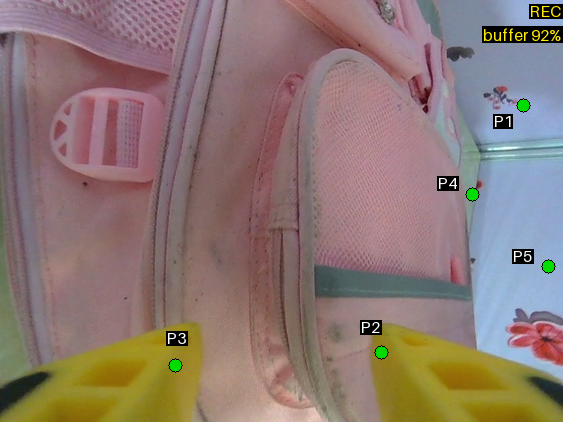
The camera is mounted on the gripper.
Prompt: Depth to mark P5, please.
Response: About 0.636 m

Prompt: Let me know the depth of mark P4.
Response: About 0.690 m

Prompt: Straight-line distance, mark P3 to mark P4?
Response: About 0.742 m

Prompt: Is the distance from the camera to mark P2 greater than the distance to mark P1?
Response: No

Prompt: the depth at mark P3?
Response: About 0.073 m

